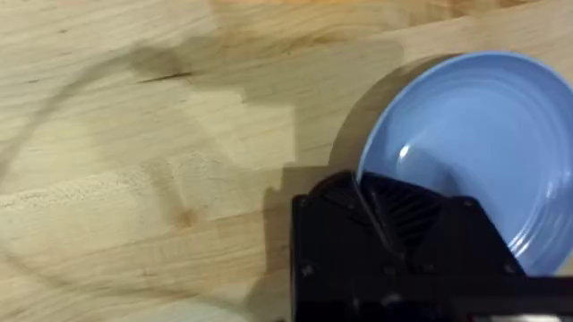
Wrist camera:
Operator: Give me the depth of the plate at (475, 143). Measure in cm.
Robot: That's 21.0 centimetres.
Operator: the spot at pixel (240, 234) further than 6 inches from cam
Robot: yes
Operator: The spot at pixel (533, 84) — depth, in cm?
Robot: I'd say 20.2 centimetres.
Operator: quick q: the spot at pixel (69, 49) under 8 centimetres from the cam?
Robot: no
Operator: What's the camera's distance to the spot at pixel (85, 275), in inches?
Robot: About 8.0 inches from the camera.
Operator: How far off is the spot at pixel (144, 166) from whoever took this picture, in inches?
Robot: Close to 7.8 inches.
